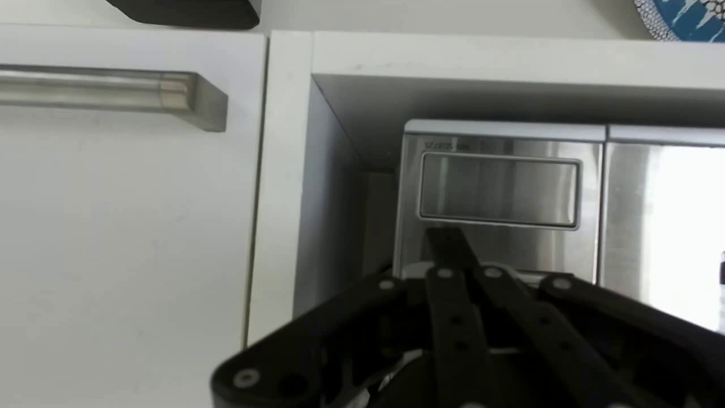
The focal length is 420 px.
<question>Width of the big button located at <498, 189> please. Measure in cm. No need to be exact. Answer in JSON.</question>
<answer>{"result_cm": 3}</answer>
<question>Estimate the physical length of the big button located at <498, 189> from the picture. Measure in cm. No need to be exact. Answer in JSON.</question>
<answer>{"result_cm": 7}</answer>
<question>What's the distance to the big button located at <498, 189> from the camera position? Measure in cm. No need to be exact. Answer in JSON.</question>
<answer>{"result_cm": 18}</answer>
